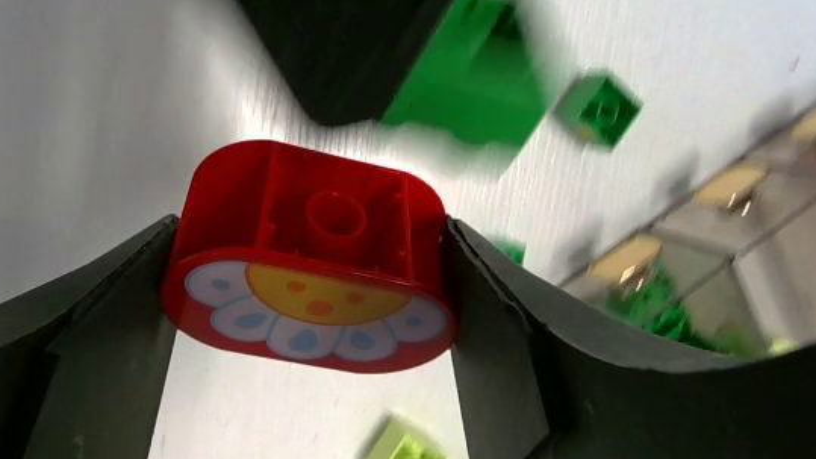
**depth from camera for the green lego at pixel column 597, row 109
[mm]**
324

**Give your best guess for how wide the green lego at pixel column 597, row 109 is. [mm]**
38

